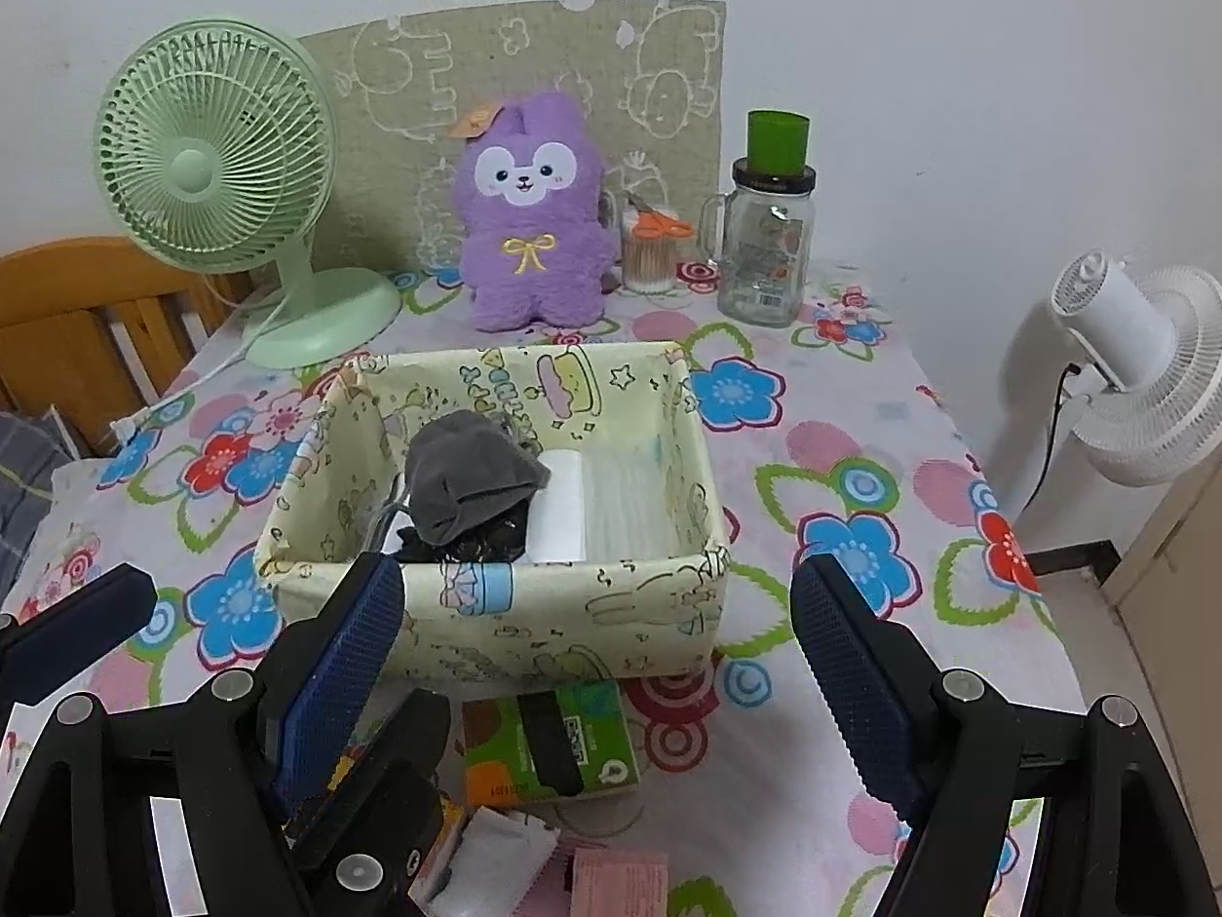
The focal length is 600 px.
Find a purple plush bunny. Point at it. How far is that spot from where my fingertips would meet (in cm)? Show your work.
Where the fingertips would meet: pixel (601, 568), depth ~ 12.9 cm
Purple plush bunny: pixel (538, 252), depth ~ 49.8 cm
Ahead = object depth - fingertip depth = 49.8 - 12.9 = 36.9 cm
Right of the fingertips ~ -5.0 cm
Down from the fingertips ~ -16.4 cm
Distance = sqrt(ahead**2 + right**2 + down**2) = sqrt(36.9**2 + (-5.0)**2 + (-16.4)**2) = 40.7 cm
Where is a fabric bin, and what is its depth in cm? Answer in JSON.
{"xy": [613, 401], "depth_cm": 34.5}
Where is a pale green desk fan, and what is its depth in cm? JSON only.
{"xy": [212, 147], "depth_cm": 33.8}
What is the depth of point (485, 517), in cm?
28.9
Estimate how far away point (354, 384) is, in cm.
32.3
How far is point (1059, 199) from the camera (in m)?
0.549
